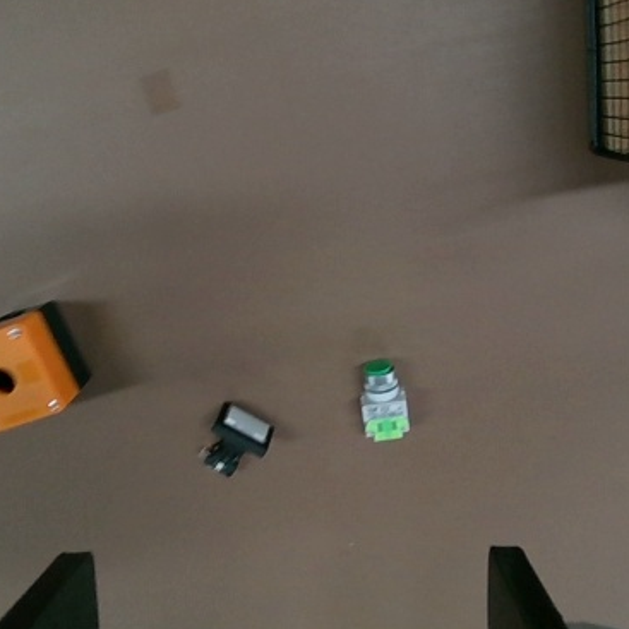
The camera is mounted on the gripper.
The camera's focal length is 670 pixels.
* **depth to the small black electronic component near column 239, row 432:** 56.0 centimetres
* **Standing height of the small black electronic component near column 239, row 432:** 3.3 centimetres
